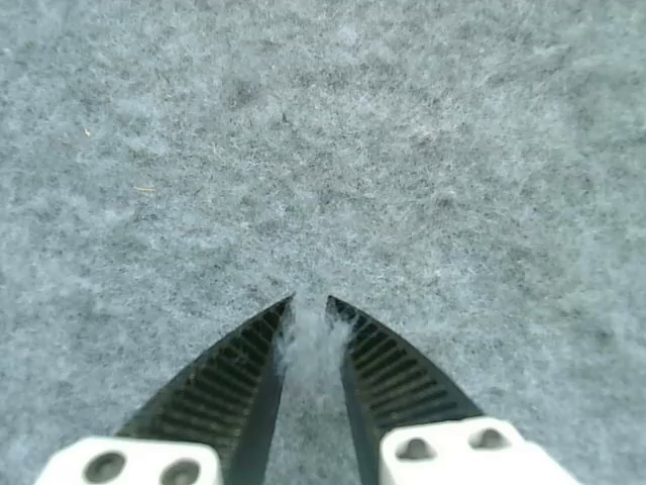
What is the depth value of the point at (45, 144)? Report lengths in centimeters. Answer: 14.8 centimeters
what depth is the point at (482, 169) at
Report lengths in centimeters. Answer: 14.3 centimeters
How far does the camera sit from the point at (492, 244)? Report lengths in centimeters. Answer: 14.0 centimeters
Quick check: how far is the point at (230, 204) from the point at (482, 169)? Report lengths in centimeters. Answer: 8.0 centimeters
